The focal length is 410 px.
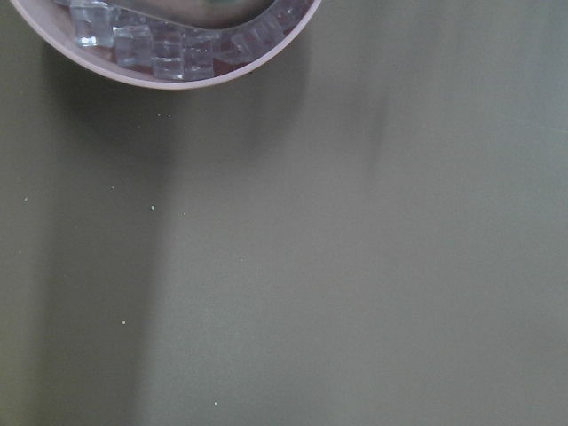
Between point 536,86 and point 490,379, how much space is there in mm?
256

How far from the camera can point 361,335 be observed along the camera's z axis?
351 mm

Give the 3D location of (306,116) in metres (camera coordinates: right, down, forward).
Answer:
(0.017, -0.077, 0.331)

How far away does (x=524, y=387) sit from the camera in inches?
14.44

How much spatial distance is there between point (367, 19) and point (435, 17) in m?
0.056

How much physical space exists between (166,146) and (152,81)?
0.319ft

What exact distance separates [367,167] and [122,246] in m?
0.209

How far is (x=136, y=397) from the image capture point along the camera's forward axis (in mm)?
341

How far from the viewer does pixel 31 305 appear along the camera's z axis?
1.076 ft

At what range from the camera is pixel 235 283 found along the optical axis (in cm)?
33.9

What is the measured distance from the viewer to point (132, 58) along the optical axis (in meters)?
0.270

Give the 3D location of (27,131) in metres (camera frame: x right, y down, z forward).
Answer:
(-0.198, -0.062, 0.316)

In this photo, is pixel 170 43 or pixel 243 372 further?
pixel 243 372

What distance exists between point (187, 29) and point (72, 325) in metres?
0.246

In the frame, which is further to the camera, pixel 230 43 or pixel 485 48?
pixel 485 48

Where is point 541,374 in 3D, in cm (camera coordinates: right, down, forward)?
(23.1, 14.6, 36.7)

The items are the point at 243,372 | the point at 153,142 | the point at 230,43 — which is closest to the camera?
the point at 230,43

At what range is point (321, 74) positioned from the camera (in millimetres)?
328

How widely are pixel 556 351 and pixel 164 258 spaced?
0.353 m

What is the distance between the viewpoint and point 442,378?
1.181 ft

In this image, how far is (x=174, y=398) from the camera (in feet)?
1.128

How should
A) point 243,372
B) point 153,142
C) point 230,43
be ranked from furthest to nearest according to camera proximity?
point 243,372 → point 153,142 → point 230,43
